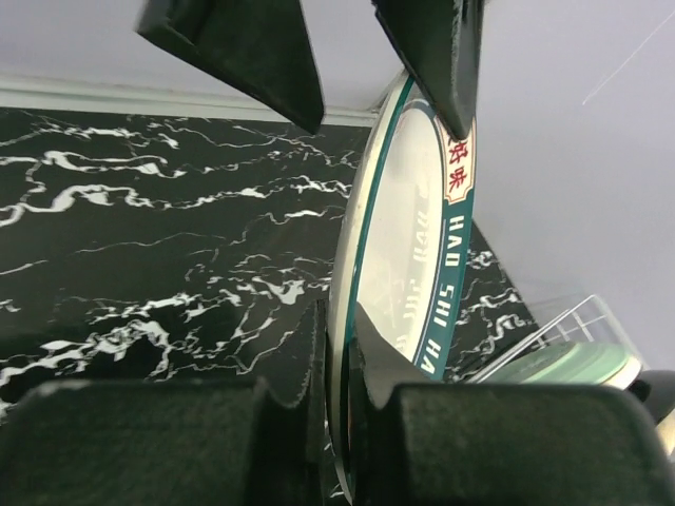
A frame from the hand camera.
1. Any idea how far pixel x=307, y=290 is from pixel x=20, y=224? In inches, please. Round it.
10 in
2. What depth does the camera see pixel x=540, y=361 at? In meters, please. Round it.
0.37 m
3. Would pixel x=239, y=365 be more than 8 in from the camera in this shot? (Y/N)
Y
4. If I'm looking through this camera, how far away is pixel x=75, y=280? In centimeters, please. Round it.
33 cm
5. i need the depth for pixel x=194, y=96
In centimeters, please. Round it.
51 cm
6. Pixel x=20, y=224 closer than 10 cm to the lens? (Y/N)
N
